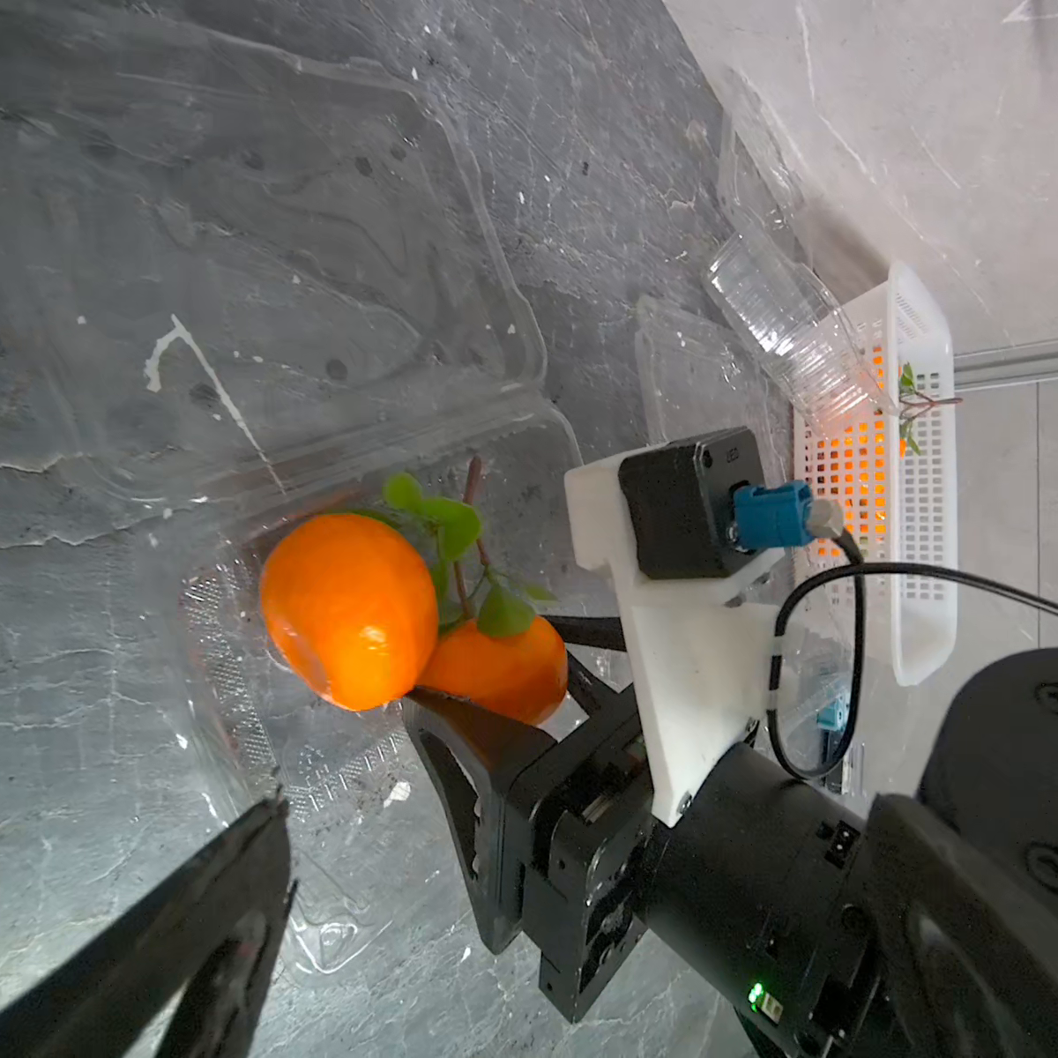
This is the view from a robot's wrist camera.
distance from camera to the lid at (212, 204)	20.9cm
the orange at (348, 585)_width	6.0cm
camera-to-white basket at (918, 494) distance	68.9cm
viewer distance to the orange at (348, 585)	18.6cm
